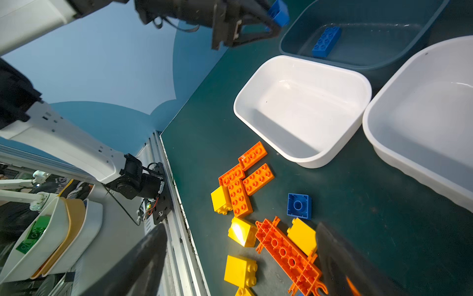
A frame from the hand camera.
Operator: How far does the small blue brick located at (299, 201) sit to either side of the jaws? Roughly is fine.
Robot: 0.10m right.
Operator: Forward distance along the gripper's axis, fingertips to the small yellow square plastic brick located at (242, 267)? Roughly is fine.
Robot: 0.08m.
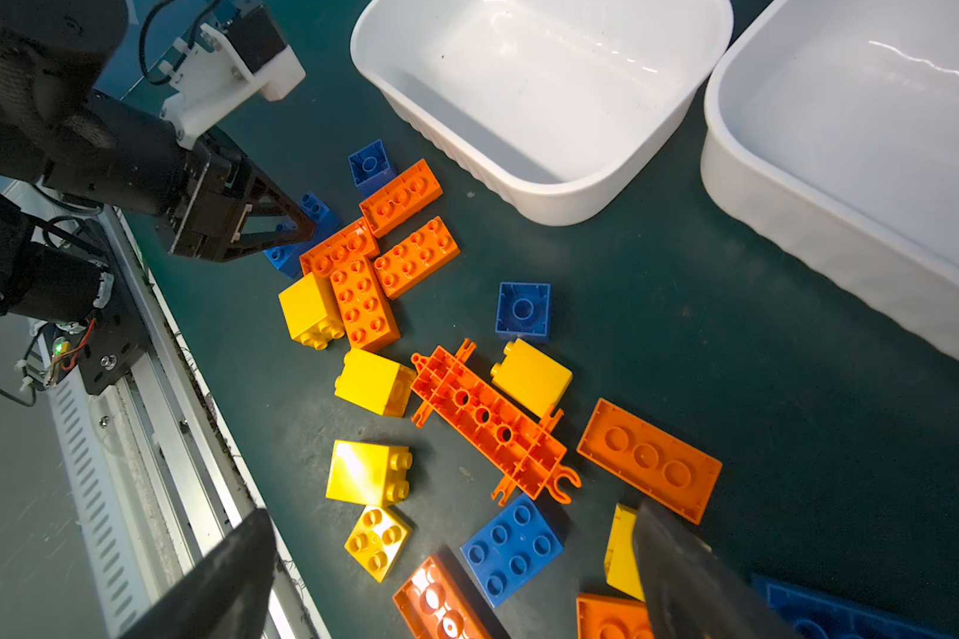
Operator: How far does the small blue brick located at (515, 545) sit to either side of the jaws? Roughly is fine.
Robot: 0.04m right.
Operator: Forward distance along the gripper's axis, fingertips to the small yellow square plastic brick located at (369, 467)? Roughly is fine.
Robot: 0.11m.
